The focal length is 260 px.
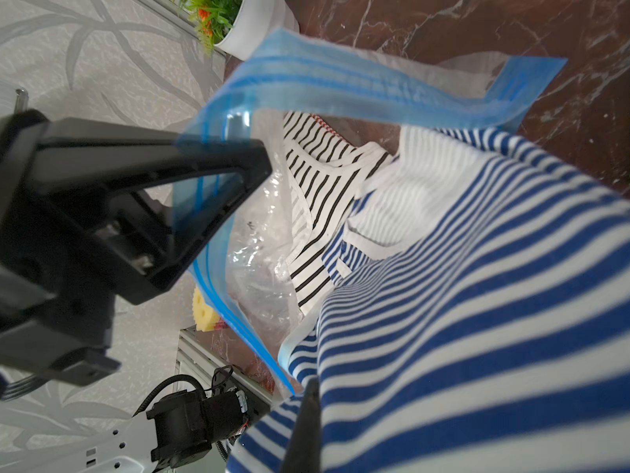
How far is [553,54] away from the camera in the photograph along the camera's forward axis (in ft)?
0.732

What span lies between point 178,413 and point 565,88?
0.570m

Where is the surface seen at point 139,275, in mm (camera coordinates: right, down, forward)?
(-75, 16, 117)

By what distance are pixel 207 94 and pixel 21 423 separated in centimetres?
76.8

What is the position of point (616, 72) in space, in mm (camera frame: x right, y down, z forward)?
(232, -117, 196)

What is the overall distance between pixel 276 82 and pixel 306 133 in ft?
1.031

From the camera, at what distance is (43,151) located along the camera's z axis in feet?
0.325

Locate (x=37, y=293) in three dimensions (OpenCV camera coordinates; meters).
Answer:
(-0.080, 0.015, 0.080)

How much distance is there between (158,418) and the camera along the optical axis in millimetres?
380

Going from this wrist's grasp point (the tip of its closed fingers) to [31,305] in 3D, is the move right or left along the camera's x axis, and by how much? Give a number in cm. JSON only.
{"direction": "left", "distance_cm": 8.8}

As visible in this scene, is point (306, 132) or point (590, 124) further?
point (306, 132)

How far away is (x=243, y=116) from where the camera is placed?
0.108 meters

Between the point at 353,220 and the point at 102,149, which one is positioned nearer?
the point at 102,149

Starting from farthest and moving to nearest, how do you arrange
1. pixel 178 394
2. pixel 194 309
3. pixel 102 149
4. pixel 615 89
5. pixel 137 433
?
pixel 194 309 → pixel 178 394 → pixel 137 433 → pixel 615 89 → pixel 102 149

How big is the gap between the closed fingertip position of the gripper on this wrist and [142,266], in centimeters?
9.1

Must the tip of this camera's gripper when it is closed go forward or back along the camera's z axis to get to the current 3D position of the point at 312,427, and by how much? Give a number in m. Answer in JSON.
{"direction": "back", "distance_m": 0.025}

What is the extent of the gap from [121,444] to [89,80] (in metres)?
0.630

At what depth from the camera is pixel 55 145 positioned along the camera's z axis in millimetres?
101

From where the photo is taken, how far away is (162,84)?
25.97 inches

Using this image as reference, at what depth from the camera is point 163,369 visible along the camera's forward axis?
0.687m

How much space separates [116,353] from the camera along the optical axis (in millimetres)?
616

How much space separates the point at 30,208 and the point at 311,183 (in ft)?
0.946

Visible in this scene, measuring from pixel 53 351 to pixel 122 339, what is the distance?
0.661m

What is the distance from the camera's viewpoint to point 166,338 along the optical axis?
687mm

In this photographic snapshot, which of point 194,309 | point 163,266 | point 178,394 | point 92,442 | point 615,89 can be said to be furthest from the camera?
point 194,309

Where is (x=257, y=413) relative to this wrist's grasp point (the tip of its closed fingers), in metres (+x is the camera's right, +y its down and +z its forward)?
(-0.098, 0.223, 0.349)

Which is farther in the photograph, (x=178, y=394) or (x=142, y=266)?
(x=178, y=394)
